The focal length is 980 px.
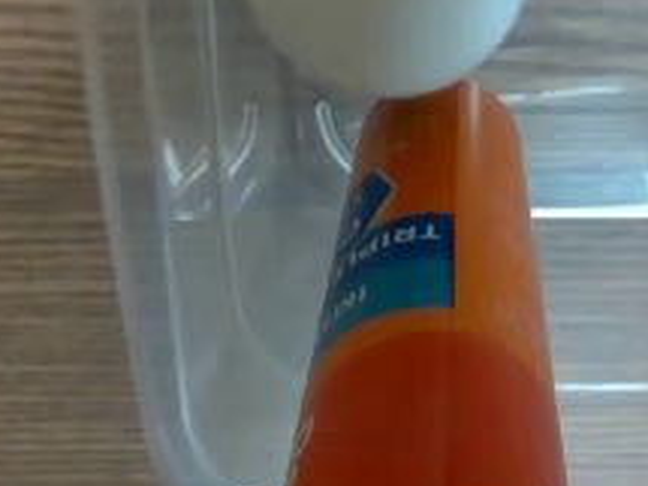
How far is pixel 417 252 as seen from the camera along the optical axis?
0.106 metres

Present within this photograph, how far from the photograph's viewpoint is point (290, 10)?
100 millimetres

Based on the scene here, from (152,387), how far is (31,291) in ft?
0.126

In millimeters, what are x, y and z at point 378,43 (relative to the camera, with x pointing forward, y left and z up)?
(101, -6, 21)

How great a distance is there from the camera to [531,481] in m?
0.083

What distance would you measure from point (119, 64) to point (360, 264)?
130 mm

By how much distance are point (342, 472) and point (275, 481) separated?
189mm

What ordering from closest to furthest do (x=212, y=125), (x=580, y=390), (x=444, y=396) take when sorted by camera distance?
(x=444, y=396) → (x=212, y=125) → (x=580, y=390)

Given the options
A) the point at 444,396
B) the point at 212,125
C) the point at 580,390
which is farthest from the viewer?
the point at 580,390

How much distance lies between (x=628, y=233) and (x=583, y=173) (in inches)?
0.77

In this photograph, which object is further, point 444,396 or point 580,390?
point 580,390

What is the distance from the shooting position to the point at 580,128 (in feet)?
0.724

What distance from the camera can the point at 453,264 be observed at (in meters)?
0.104

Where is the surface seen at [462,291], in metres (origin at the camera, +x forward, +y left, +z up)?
(0.100, -0.014, -0.005)

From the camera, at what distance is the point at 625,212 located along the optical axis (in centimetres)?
22.8

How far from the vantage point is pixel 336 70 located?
0.104m

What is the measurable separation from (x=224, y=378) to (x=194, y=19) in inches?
3.59

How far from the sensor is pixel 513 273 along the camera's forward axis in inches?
4.23

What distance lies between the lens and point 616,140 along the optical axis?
0.725 feet

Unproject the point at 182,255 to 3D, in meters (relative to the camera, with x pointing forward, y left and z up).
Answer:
(0.241, 0.033, -0.003)

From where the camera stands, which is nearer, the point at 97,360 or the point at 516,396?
the point at 516,396

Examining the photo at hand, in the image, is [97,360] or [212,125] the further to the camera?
[97,360]

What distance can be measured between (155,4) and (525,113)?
0.086 m
